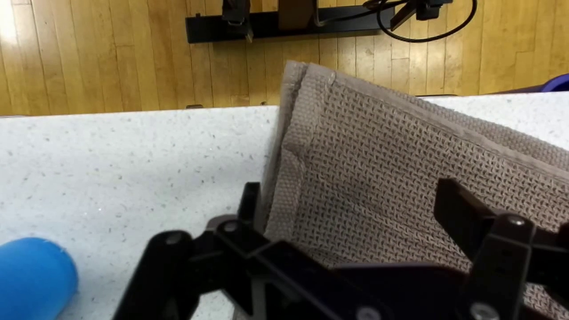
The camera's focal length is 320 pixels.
Along the optical axis, what's the offset from the surface at (402,231) to the surface at (418,49)?
A) 632.3 cm
B) 81.0 cm
C) 160.6 cm
D) 318.7 cm
-> B) 81.0 cm
Distance, the surface at (532,113) to the surface at (418,49)?
A) 91.0 cm
B) 57.6 cm
-> A) 91.0 cm
Let me know the depth of the surface at (517,36).
A) 103.0 cm
B) 57.8 cm
C) 32.4 cm
D) 183.5 cm
-> A) 103.0 cm
Report the depth value at the surface at (42,149).
A) 10.9 cm
B) 5.6 cm
C) 21.4 cm
-> C) 21.4 cm
With the surface at (62,121) as zero, what's the depth of the surface at (112,66)?
A) 44.4 cm
B) 83.0 cm
-> B) 83.0 cm
Is the surface at (532,113) in excess of 15 cm from the lens?
A) No
B) Yes
-> B) Yes
Not the pixel distance, the real one: how far is the surface at (42,149) from the surface at (402,231)?
A) 53.5 cm
B) 11.6 cm
C) 5.4 cm
D) 24.9 cm
-> D) 24.9 cm
